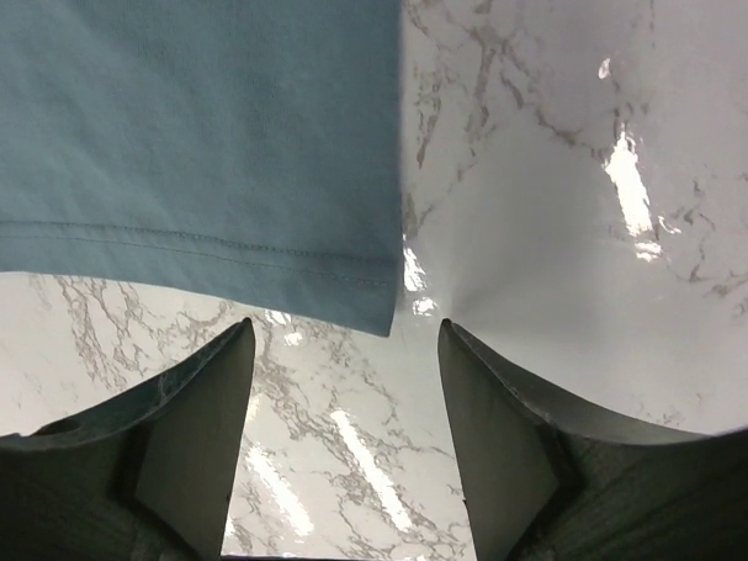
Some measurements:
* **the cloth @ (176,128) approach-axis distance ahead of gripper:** 0.053 m
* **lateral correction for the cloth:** Left
